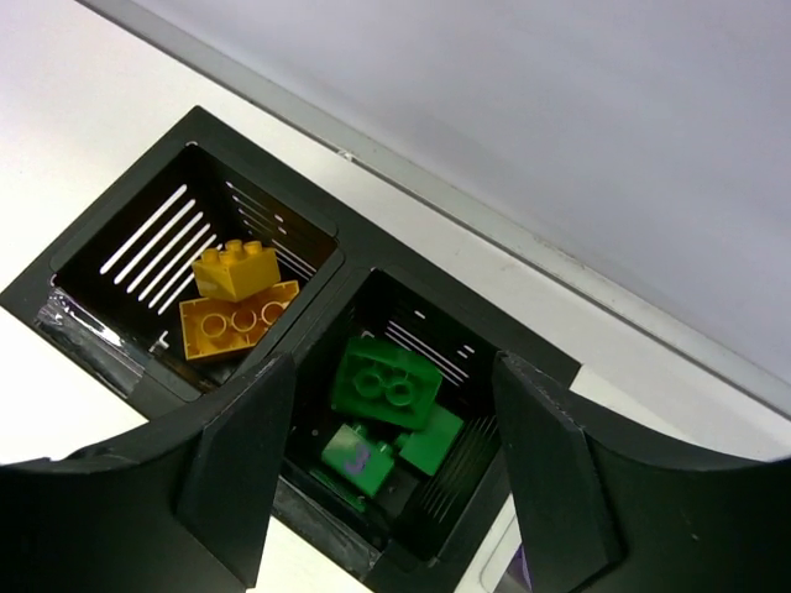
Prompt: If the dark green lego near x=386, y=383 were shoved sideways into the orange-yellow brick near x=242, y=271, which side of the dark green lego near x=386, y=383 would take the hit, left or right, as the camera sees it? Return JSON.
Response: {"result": "left"}

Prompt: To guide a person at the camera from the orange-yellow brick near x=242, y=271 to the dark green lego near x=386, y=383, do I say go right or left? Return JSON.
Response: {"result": "right"}

